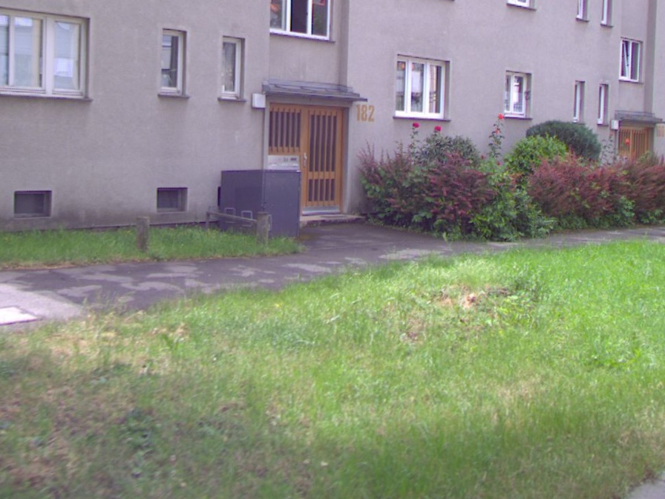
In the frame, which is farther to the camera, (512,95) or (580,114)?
(580,114)

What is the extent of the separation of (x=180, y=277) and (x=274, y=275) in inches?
41.9

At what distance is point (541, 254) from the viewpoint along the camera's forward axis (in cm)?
891

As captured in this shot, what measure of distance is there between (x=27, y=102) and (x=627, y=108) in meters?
17.6

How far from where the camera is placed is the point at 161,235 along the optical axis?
10.4 m

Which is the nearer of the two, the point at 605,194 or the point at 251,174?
the point at 251,174

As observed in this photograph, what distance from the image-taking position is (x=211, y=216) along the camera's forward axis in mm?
12544

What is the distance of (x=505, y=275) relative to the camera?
24.9 feet

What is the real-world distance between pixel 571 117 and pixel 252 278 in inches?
450

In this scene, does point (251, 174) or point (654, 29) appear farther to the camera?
point (654, 29)

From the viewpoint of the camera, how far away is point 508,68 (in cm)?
1774

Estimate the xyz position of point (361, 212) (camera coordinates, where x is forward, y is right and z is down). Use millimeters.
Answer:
(14858, 535, -736)

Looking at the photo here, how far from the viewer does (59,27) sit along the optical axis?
10542 mm

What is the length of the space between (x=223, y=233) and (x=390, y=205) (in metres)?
4.21

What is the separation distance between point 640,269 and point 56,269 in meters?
6.01

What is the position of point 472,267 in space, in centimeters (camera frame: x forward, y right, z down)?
(728, 130, 15)

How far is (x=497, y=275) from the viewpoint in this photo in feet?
24.3

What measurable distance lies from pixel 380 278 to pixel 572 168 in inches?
343

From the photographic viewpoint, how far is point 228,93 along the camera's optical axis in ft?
41.4

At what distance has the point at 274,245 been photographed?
10345 millimetres

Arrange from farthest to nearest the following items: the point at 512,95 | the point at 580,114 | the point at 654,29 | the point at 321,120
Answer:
the point at 654,29, the point at 580,114, the point at 512,95, the point at 321,120

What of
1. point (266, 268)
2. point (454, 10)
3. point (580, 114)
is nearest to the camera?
point (266, 268)

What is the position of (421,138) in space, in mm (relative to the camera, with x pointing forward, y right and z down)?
(15933, 1862, -2291)
